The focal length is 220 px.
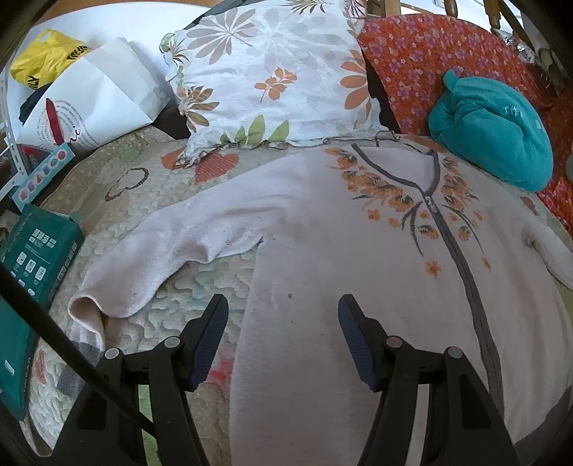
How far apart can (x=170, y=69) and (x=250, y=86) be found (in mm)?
253

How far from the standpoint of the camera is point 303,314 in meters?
0.164

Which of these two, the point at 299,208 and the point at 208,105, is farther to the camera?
the point at 208,105

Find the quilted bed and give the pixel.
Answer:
(90, 201)

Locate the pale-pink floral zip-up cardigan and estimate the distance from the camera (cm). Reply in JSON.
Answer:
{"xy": [358, 251], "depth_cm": 20.4}

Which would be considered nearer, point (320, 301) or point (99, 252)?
point (320, 301)

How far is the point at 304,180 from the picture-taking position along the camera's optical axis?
0.937 feet

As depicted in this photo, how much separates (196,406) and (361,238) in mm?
212

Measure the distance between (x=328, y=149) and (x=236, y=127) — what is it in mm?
171

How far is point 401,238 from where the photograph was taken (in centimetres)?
21.1

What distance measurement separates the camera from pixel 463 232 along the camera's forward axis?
203 mm

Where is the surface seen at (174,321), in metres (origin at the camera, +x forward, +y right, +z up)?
(0.168, -0.098, -0.074)

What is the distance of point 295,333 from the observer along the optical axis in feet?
0.499

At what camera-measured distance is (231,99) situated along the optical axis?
0.339 meters

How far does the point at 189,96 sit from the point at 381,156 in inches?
15.78

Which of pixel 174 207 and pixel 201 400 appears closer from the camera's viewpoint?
pixel 201 400

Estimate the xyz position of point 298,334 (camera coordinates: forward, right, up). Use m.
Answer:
(0.152, 0.010, -0.071)

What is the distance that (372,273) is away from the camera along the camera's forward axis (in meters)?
0.185

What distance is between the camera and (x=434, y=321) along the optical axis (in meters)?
0.143
